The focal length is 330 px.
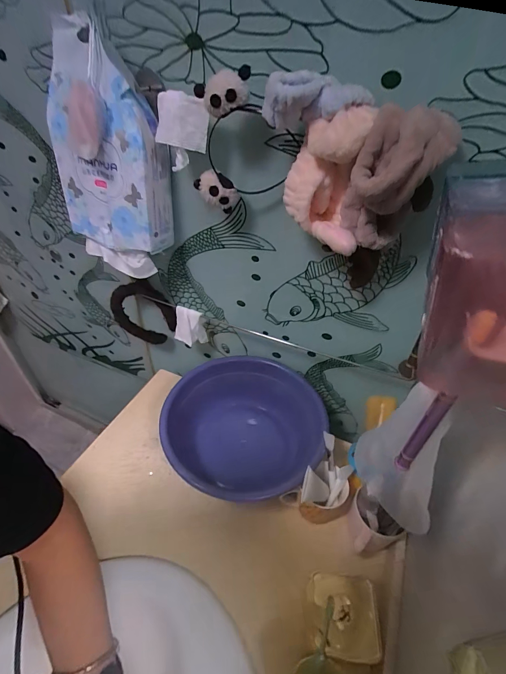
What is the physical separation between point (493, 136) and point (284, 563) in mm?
690

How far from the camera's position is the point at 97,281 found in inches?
36.08

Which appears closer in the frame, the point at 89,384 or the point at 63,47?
the point at 63,47

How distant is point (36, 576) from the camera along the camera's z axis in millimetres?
313

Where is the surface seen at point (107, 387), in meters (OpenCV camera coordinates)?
(-0.681, 0.236, 1.528)

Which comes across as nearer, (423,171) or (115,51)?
(423,171)

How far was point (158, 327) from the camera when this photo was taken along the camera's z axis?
0.851 m

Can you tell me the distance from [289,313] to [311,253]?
14.5 centimetres

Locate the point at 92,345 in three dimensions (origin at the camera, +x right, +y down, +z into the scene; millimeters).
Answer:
(-553, 30, 1131)

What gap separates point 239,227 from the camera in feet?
1.955

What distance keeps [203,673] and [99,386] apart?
1.303 m

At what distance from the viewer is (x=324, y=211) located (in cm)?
49.2

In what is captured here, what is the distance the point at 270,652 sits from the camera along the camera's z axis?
48.3 centimetres

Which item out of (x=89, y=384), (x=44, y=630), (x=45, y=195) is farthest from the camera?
(x=89, y=384)

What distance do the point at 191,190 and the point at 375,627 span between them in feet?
2.239

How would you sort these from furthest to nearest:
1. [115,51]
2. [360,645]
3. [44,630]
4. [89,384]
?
[89,384] > [115,51] > [360,645] > [44,630]

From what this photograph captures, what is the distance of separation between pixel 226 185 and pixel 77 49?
33.7 cm

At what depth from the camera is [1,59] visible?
641mm

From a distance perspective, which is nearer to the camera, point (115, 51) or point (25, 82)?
point (115, 51)

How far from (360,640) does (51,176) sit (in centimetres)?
102.2

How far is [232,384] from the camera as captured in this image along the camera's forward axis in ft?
2.532

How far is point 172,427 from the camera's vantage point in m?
0.729

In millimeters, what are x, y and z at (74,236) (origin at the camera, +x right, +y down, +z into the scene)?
(-460, -258, 843)
